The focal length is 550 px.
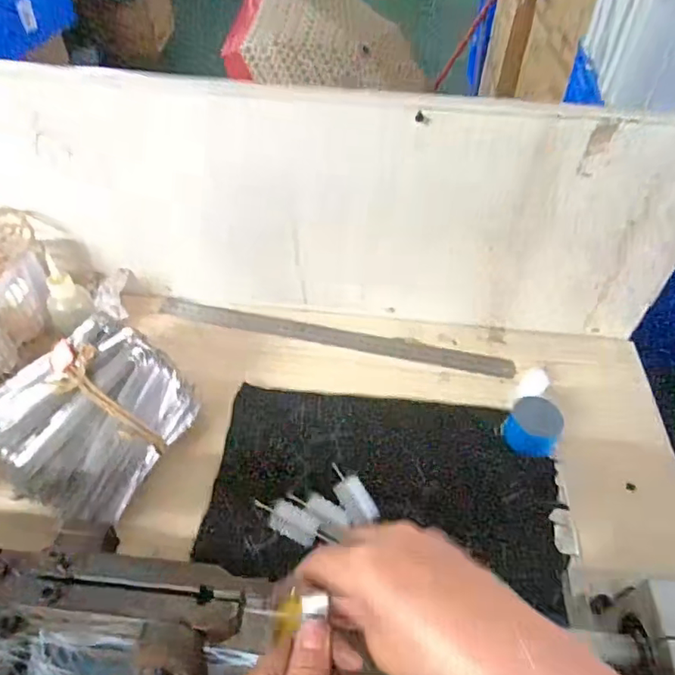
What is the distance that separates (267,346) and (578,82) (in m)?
1.169

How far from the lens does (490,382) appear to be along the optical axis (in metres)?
0.605

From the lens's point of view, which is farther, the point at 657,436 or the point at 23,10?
the point at 23,10

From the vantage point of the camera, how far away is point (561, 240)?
56.9cm

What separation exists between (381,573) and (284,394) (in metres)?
0.331

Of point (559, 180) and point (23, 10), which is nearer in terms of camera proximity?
point (559, 180)

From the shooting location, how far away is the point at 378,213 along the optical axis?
55.9 cm

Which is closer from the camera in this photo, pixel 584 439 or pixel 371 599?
pixel 371 599

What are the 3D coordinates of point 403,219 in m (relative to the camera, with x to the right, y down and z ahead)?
(0.068, -0.122, 0.565)

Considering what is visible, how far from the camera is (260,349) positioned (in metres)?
0.624

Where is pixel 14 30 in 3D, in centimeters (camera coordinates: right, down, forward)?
(-128.1, -121.8, 217.0)

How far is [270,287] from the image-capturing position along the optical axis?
667mm

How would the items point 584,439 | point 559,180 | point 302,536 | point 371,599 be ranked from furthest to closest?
1. point 584,439
2. point 559,180
3. point 302,536
4. point 371,599

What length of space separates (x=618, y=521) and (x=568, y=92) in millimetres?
1263

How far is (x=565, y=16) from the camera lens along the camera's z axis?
1502 mm

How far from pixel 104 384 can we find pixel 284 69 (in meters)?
1.836

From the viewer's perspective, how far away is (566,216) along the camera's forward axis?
1.793 feet

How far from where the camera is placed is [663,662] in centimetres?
26.4

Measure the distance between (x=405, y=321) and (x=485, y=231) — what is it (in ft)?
0.508

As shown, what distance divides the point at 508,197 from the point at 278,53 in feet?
5.691

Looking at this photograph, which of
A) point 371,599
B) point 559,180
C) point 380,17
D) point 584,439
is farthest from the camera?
point 380,17

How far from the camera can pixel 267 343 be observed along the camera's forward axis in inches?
24.93

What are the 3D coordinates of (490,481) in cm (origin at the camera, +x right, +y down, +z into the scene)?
(14.4, 13.5, 51.4)
